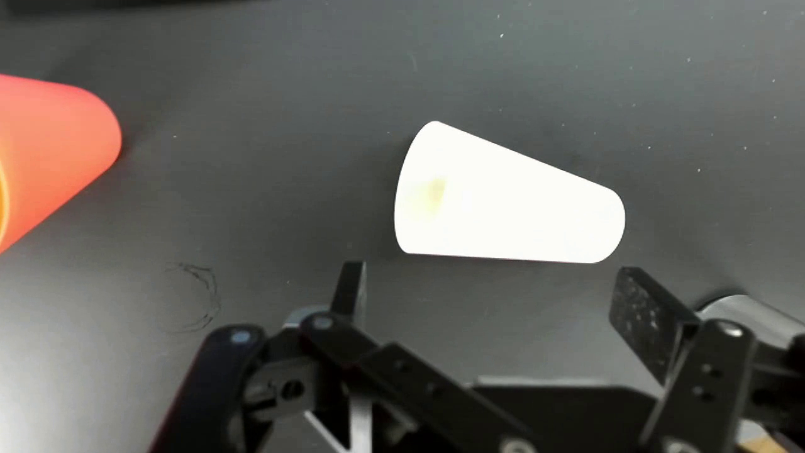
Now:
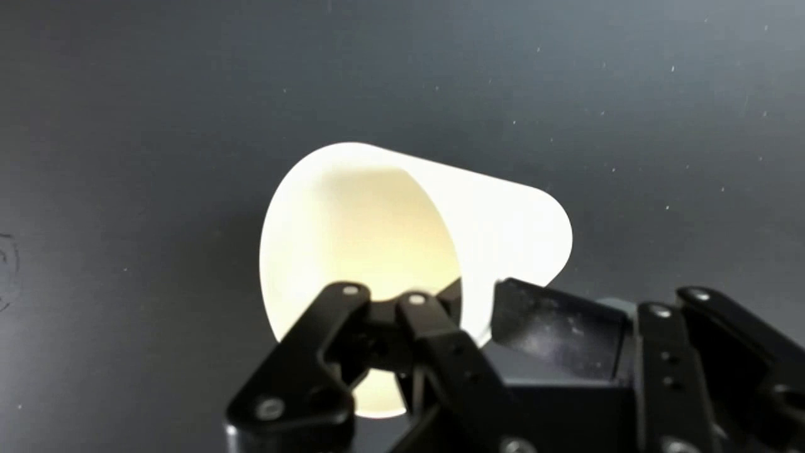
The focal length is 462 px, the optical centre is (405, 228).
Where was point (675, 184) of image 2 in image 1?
[703, 150]
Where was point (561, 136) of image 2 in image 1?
[603, 128]
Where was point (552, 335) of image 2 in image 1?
moved
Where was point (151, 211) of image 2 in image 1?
[302, 236]
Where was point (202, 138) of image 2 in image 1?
[333, 178]
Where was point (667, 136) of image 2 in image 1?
[691, 112]
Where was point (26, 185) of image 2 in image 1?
[218, 232]
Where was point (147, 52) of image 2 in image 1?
[290, 123]
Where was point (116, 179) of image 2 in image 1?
[276, 218]
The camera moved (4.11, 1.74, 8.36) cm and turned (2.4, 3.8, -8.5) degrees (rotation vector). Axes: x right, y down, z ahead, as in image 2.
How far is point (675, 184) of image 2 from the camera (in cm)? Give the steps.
Match in image 1: (703, 150)
Lens distortion: small
With the camera's turn undone = (703, 150) rotated by (-2.4, -3.8, 8.5) degrees = (667, 213)
Shift in y = 213 − 184 = 29 px
Pixels from centre = 213 − 228 = -15 px
Depth = (focal length × move down − pixels from centre × move ahead) ÷ shift = (462 × 1.74 − (-15) × 8.36) ÷ 29 = (803.88 − (-125.4)) ÷ 29 = 929.28 ÷ 29 = 32.0 cm
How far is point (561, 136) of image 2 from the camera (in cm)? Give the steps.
Match in image 1: (603, 128)
Lens distortion: small
With the camera's turn undone = (603, 128) rotated by (-2.4, -3.8, 8.5) degrees = (577, 177)
Shift in y = 177 − 136 = 41 px
Pixels from centre = 177 − 228 = -51 px
Depth = (focal length × move down − pixels from centre × move ahead) ÷ shift = (462 × 1.74 − (-51) × 8.36) ÷ 41 = (803.88 − (-426.36)) ÷ 41 = 1230.24 ÷ 41 = 30.0 cm
